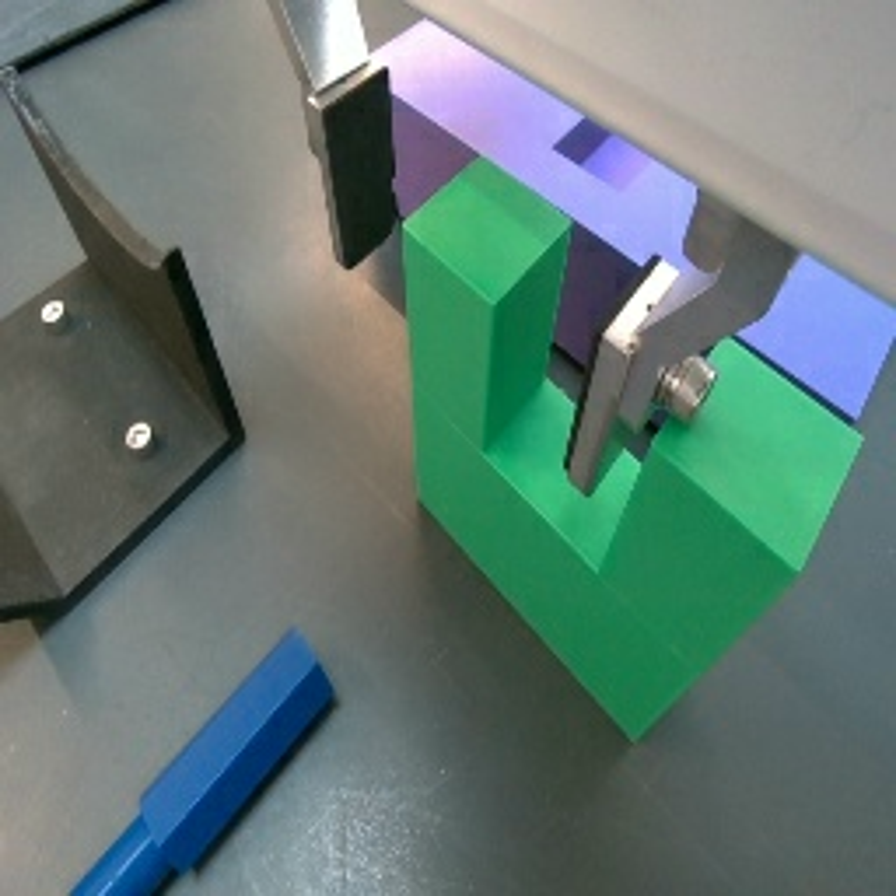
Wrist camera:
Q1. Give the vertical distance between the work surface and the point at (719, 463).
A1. 9.9 cm.

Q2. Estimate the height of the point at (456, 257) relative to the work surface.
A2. 9.9 cm.

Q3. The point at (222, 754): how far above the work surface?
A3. 2.0 cm.

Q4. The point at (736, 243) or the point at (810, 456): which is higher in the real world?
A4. The point at (736, 243).

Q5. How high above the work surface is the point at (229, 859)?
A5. 0.0 cm.

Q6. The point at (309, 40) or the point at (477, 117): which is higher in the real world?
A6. The point at (309, 40).

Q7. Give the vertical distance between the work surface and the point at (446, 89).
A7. 5.4 cm.

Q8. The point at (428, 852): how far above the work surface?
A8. 0.0 cm.

